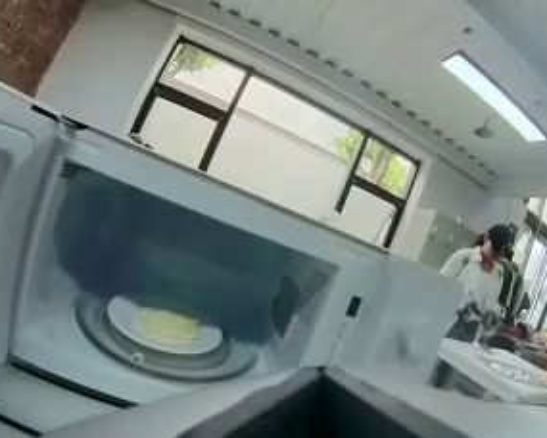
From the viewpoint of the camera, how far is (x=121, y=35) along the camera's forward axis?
2444mm

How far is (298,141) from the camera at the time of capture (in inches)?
118.64

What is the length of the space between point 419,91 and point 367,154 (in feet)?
2.970

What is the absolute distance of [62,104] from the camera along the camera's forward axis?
2.402 meters

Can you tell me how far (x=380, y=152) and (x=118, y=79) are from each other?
9.367ft

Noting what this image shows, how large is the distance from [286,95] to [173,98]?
1.156m

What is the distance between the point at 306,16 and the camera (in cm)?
218.1

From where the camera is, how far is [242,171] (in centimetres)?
294.1

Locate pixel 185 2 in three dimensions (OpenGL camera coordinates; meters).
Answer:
(-0.908, 2.073, -2.426)

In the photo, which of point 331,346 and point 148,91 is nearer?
point 331,346

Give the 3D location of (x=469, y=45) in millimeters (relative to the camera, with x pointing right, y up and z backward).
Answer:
(1371, 1286, -1621)

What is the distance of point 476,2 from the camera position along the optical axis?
1.188 metres

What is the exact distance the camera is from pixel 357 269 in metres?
0.250

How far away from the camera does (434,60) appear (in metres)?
1.980

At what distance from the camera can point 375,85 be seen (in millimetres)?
2761

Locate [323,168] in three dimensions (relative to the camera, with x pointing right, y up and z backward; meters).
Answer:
(0.535, 0.558, -3.083)

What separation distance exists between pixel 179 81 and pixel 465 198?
366.6 centimetres

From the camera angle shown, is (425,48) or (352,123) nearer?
(425,48)

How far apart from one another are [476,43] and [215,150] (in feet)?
8.023

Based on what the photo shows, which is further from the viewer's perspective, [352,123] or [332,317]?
[352,123]

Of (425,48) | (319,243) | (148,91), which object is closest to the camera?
(319,243)

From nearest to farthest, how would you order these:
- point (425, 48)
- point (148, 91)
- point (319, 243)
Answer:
point (319, 243), point (425, 48), point (148, 91)

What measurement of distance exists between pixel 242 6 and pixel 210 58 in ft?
2.065
